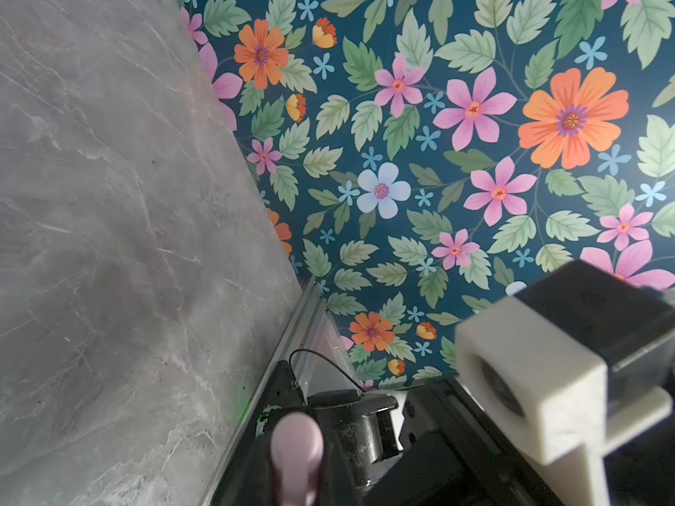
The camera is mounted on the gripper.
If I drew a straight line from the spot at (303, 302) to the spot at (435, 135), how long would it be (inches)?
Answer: approx 12.8 inches
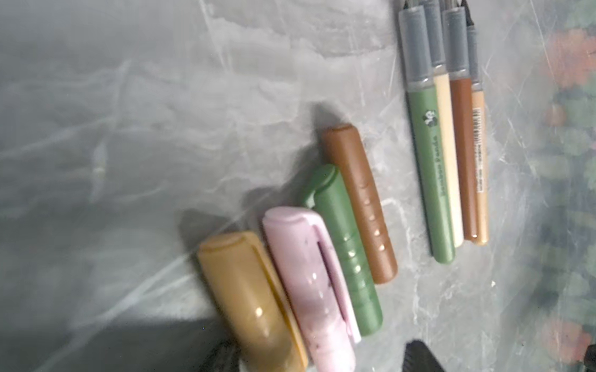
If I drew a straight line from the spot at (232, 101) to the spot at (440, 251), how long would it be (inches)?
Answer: approx 4.8 inches
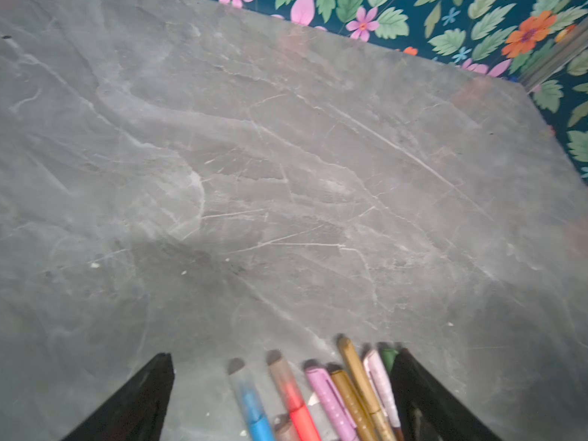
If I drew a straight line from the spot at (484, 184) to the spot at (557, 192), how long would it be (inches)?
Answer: approx 7.2 inches
